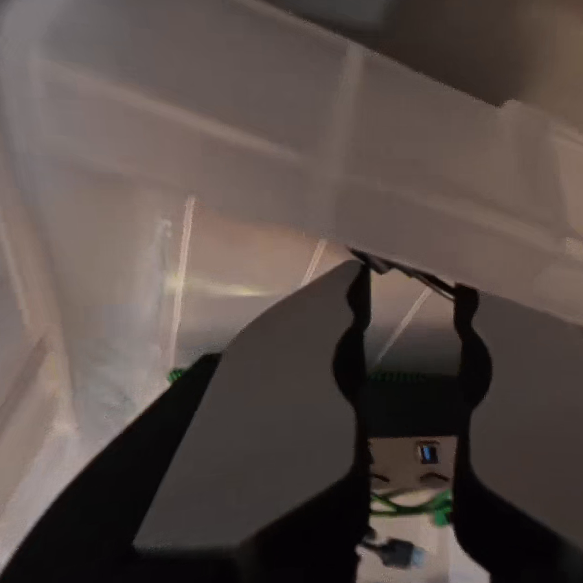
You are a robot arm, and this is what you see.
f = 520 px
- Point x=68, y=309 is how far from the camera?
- 10.8 centimetres
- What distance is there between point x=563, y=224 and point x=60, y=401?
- 10.6 centimetres
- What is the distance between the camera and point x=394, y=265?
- 13.1 centimetres
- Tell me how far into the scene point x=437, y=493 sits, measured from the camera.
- 27.1 centimetres
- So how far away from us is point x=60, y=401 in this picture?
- 12.3 centimetres
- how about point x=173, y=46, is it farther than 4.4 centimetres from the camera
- yes
